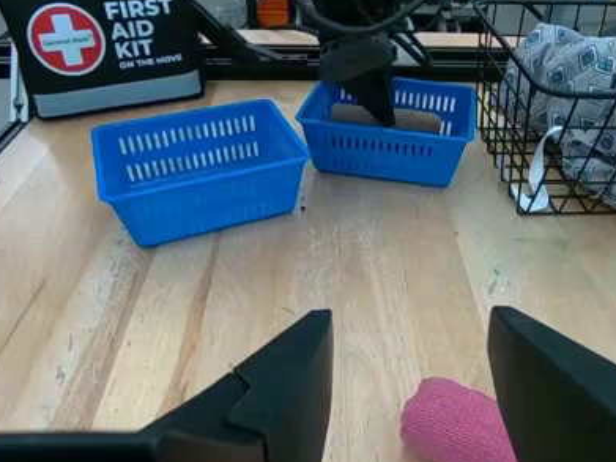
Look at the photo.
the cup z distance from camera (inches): No cup visible.
distance from camera to the pink roll (inches): 9
the point at column 219, row 57 depth (from camera) (inches): 25
